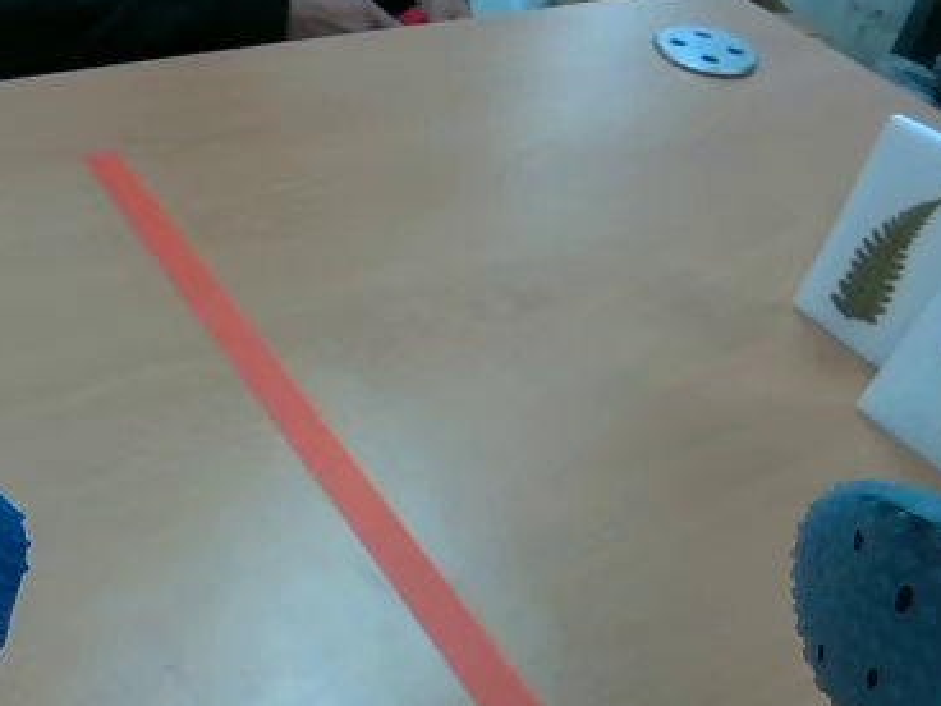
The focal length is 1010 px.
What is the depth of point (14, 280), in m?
0.456
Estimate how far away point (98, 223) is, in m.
0.489
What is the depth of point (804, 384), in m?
0.469
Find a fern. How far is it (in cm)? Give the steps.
Location: (865, 292)
Edges: (849, 319), (914, 206)
Size in pixels = sqrt((914 - 849)^2 + (319 - 206)^2) = 130 px
Actual size: about 5.8 cm
Distance from the camera = focal length * actual size / size in pixels = 1010 * 5.8 / 130 = 45.1 cm
